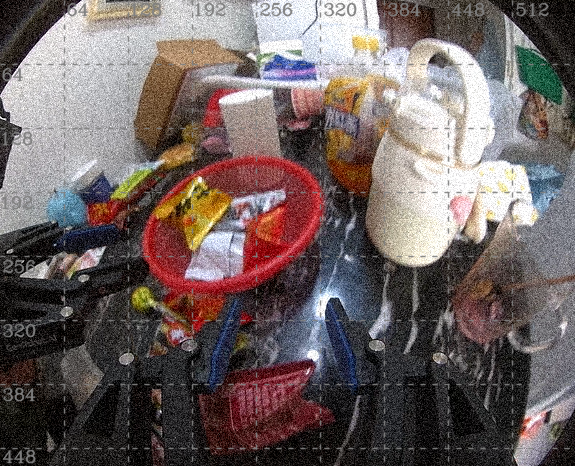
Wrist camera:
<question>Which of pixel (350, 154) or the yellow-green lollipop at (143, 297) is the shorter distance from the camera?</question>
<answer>The yellow-green lollipop at (143, 297).</answer>
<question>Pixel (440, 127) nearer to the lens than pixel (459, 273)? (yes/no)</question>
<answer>Yes.</answer>
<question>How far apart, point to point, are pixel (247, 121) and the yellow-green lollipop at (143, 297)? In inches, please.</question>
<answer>Approximately 8.9 inches.</answer>
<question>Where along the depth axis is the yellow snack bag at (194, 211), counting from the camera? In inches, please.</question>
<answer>Approximately 8.3 inches.</answer>
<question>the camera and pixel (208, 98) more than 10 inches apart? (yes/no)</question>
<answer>Yes.</answer>
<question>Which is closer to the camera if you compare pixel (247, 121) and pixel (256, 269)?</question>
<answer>Pixel (256, 269).</answer>
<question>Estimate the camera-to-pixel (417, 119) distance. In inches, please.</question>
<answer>Approximately 4.1 inches.</answer>
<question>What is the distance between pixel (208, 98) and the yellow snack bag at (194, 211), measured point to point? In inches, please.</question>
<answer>Approximately 15.3 inches.</answer>
